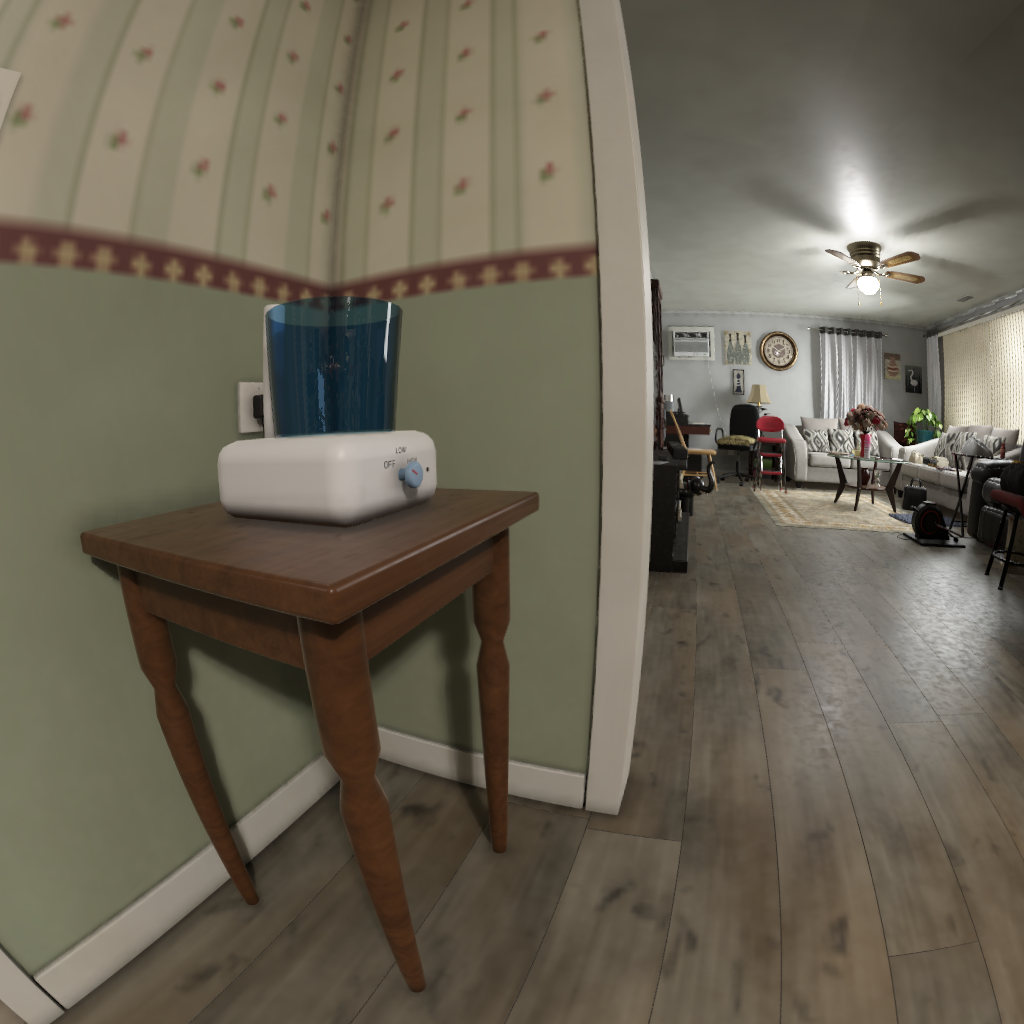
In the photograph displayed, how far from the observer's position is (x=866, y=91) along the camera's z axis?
4.314 ft

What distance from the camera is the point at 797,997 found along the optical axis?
15.16 inches

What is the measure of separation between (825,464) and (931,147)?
14.464 feet

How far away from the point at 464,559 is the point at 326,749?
0.270 m

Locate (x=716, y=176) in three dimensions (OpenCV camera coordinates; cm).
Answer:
(133.9, -219.6, 257.3)

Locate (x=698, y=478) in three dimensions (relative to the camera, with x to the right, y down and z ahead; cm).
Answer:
(148.2, -26.6, 378.4)

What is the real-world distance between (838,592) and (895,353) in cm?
605.6

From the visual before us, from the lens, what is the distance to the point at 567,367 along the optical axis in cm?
76.3

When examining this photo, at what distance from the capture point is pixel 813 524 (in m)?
3.487

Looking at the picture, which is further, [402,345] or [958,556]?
[958,556]

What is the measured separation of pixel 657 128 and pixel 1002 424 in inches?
191.59

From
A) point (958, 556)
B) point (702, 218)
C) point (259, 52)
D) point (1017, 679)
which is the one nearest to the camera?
point (259, 52)

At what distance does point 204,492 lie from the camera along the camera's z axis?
663 mm

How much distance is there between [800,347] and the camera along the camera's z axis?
612.4 centimetres

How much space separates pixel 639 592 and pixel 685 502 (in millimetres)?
3284

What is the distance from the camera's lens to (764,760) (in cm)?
97.5

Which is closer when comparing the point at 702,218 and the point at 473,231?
the point at 473,231

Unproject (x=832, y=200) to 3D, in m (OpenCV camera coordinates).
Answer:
(2.265, -2.202, 2.543)

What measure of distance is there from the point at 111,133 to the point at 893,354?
8229 mm

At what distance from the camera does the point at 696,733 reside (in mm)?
1122

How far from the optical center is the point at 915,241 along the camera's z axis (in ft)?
9.101

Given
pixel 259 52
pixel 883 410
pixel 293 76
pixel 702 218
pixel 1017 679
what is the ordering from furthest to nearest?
pixel 883 410 → pixel 702 218 → pixel 1017 679 → pixel 293 76 → pixel 259 52

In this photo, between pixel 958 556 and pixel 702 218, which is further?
pixel 702 218
